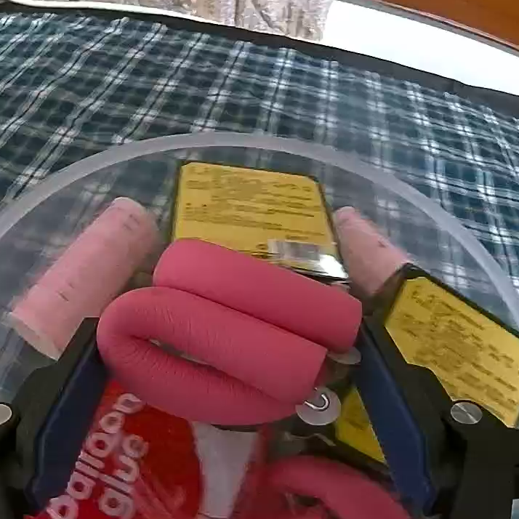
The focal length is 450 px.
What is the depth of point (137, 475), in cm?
10.4
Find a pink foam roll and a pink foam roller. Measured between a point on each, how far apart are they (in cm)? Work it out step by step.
Pink foam roll: at (97, 264), depth ≈ 16.0 cm
Pink foam roller: at (323, 313), depth ≈ 9.8 cm
Offset in the image plane ≈ 7.2 cm
Depth offset = 16.0 − 9.8 = 6.2 cm
Distance = √(offset in the image plane² + depth offset²) = √(7.2² + 6.2²) = 9.5 cm
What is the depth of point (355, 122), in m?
0.301
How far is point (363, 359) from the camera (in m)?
0.098
